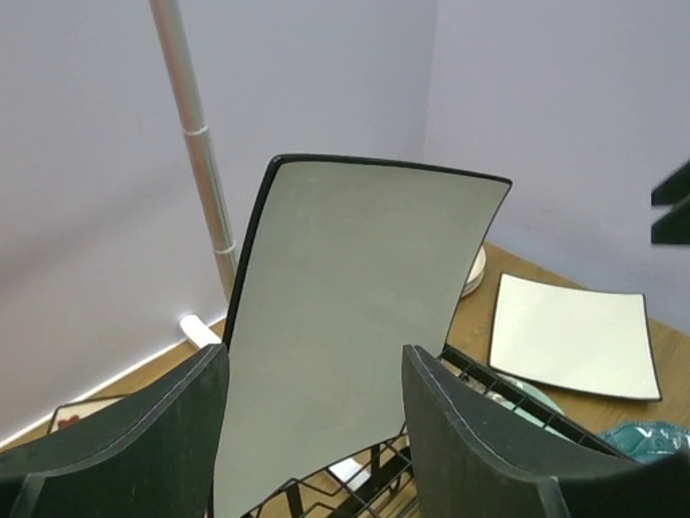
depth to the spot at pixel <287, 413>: 30.0 cm
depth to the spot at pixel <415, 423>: 11.8 cm
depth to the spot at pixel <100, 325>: 67.9 cm
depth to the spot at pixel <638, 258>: 83.7 cm
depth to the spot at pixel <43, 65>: 51.8 cm
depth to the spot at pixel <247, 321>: 25.1 cm
